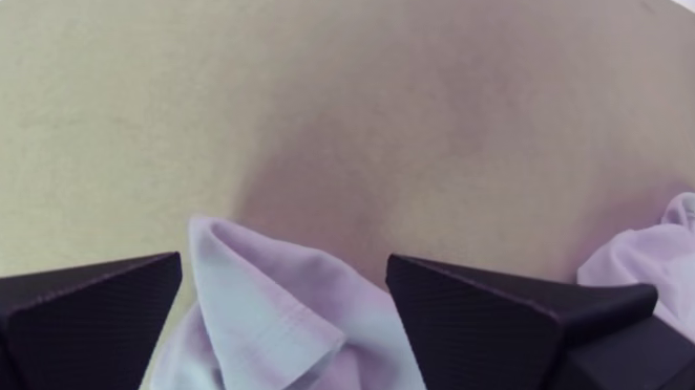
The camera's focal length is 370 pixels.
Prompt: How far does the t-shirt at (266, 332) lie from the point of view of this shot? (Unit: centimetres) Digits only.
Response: 11.4

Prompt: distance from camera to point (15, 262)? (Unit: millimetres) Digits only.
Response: 147

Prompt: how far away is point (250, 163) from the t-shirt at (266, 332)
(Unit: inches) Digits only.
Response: 3.7

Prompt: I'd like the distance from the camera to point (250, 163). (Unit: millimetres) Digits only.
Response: 181

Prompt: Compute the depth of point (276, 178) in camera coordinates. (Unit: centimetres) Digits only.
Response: 18.2

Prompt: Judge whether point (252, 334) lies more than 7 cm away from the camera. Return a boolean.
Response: True

